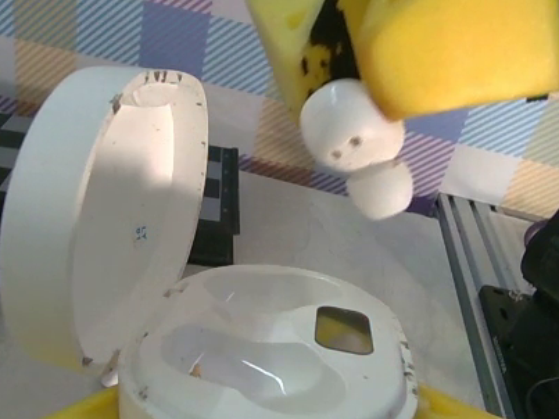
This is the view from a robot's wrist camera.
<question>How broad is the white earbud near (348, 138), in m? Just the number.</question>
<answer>0.017</answer>
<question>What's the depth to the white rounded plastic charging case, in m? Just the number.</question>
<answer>0.069</answer>
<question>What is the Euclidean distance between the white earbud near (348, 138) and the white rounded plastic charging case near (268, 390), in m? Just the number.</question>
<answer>0.044</answer>
